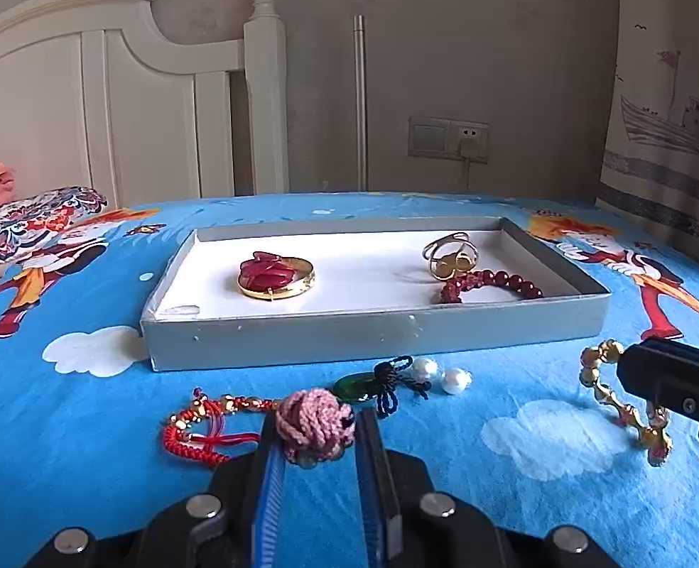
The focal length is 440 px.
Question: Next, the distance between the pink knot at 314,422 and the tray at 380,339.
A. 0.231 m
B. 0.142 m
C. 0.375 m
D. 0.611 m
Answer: B

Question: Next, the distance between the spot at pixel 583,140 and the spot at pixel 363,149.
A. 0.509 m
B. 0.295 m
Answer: A

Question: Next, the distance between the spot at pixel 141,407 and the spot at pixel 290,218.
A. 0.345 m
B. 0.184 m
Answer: A

